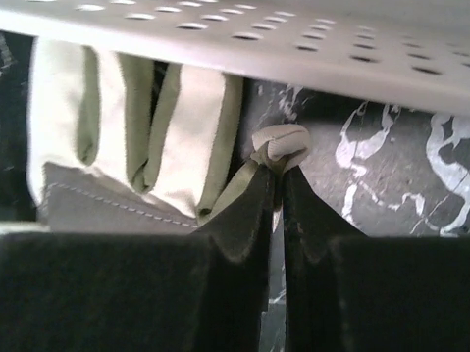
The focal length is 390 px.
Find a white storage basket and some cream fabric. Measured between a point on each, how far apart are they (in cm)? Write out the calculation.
White storage basket: at (364, 1), depth ≈ 15.2 cm
Cream fabric: at (89, 124), depth ≈ 17.6 cm
Offset in the image plane ≈ 13.1 cm
Depth offset = 17.6 - 15.2 = 2.4 cm
Total distance = √(offset in the image plane² + depth offset²) = √(13.1² + 2.4²) = 13.3 cm
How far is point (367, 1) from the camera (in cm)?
15.1
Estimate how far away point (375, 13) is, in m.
0.153
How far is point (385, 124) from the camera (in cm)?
17.0
